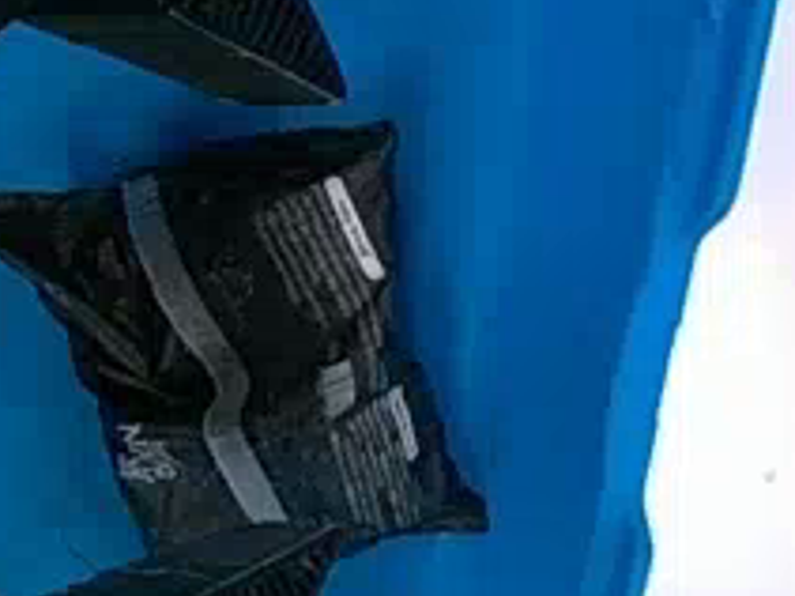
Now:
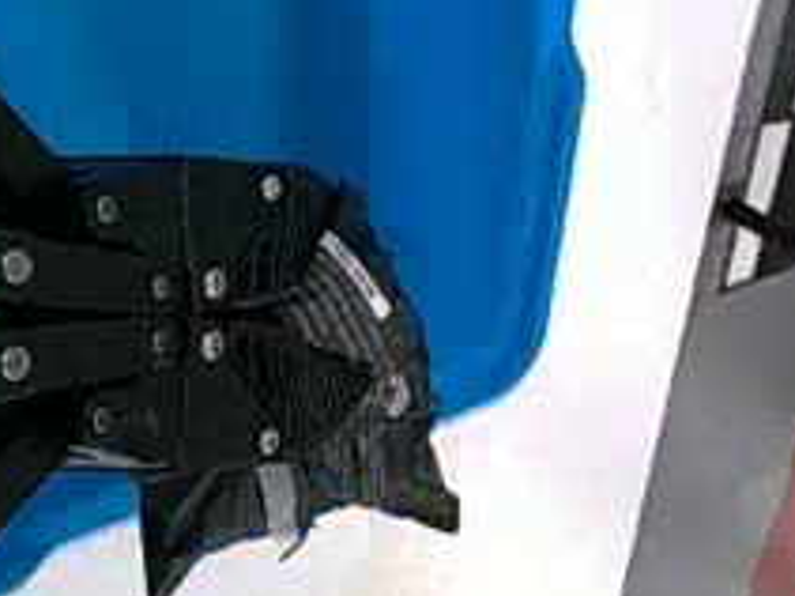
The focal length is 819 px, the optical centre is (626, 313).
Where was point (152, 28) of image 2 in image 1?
hidden
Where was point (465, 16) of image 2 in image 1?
[529, 457]
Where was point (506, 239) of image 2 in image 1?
out of view
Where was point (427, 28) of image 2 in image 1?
[495, 455]
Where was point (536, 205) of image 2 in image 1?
out of view
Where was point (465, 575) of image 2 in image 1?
out of view
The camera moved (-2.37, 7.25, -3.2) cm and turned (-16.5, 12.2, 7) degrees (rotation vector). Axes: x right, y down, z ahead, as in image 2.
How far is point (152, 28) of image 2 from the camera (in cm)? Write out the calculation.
Match in image 1: hidden, so can't triangulate
Depth: about 22.8 cm
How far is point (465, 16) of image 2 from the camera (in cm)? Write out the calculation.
Match in image 1: (529, 457)
Lens distortion: small
Corrected for the turn = (529, 457) rotated by (16.5, -12.2, -7) degrees = (351, 242)
Shift in y = 242 - 16 = 226 px
Pixels from centre = 242 - 313 = -71 px
Depth = (focal length * move down - pixels from centre * move ahead) / shift = (819 * 7.25 - (-71) * (-3.2)) / 226 = (5937.75 - 227.2) / 226 = 5710.55 / 226 = 25.3 cm
